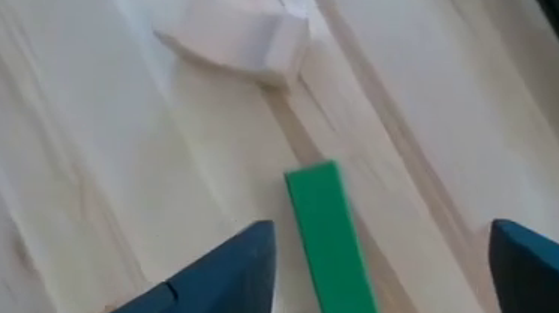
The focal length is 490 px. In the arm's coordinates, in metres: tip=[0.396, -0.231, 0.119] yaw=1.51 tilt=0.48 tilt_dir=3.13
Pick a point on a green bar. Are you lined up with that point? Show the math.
Green bar: pixel (331, 246)
Where the gripper would land: (370, 229)
Gap right in the image: about -0.018 m
Gap up in the image: about -0.008 m
Image right, in the arm's axes = (cos(yaw), sin(yaw)) = (cos(1.51), sin(1.51)) = (0.061, 0.998)
Image up, in the arm's axes = (-sin(yaw), cos(yaw)) = (-0.998, 0.061)
Move = gap right * image right + gap up * image up = -0.018 * (0.061, 0.998) + (-0.008) * (-0.998, 0.061) = (0.007, -0.018) m
New position = tip + move = (0.396, -0.231) + (0.007, -0.018) = (0.403, -0.249) m
Distance to move = sqrt(0.007^2 + (-0.018)^2) = 0.019 m
Lined up (within 0.02 m)? 0.019 < 0.02, so yes
